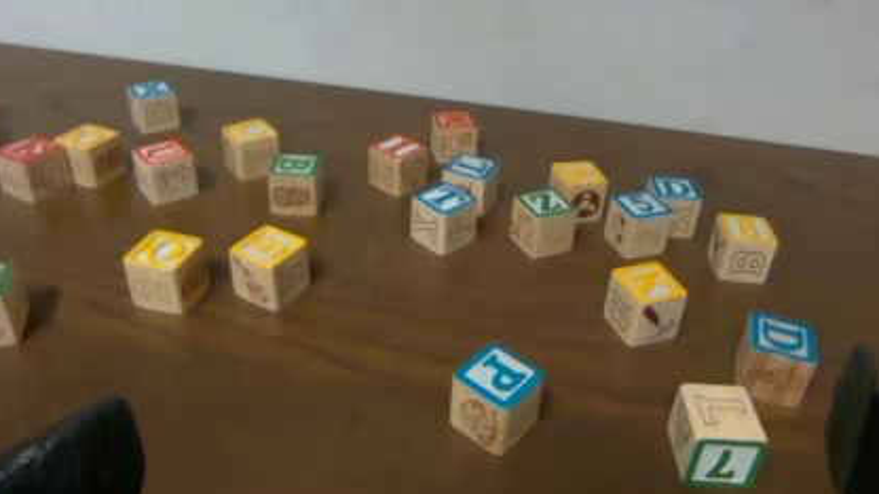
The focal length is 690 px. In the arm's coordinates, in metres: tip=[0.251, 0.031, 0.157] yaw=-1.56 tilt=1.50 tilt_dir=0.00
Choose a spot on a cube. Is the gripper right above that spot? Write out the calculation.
Cube: at (647, 296)
Where the gripper would land: below the image
Offset right in the image ≈ 0.093 m
Offset up in the image ≈ 0.222 m
Image right, in the arm's axes = (cos(yaw), sin(yaw)) = (cos(-1.56), sin(-1.56)) = (0.011, -1.000)
Image up, in the arm's axes = (-sin(yaw), cos(yaw)) = (1.000, 0.011)
Move = offset right × image right + offset up × image up = 0.093 × (0.011, -1.000) + 0.222 × (1.000, 0.011) = (0.223, -0.091) m
New position = tip + move = (0.251, 0.031) + (0.223, -0.091) = (0.474, -0.060) m
Distance to move = √(0.223² + (-0.091)²) = 0.241 m
Lined up (within 0.02 m)? 0.241 ≥ 0.02, so no
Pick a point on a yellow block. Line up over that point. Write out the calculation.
Yellow block: at (267, 248)
Where the gripper would land: below the image
Offset right in the image ≈ -0.105 m
Offset up in the image ≈ 0.240 m
Image right, in the arm's axes = (cos(yaw), sin(yaw)) = (cos(-1.56), sin(-1.56)) = (0.011, -1.000)
Image up, in the arm's axes = (-sin(yaw), cos(yaw)) = (1.000, 0.011)
Move = offset right × image right + offset up × image up = -0.105 × (0.011, -1.000) + 0.240 × (1.000, 0.011) = (0.239, 0.108) m
New position = tip + move = (0.251, 0.031) + (0.239, 0.108) = (0.490, 0.139) m
Distance to move = √(0.239² + 0.108²) = 0.262 m
Lined up to begin with (within 0.02 m)? 0.262 ≥ 0.02, so no
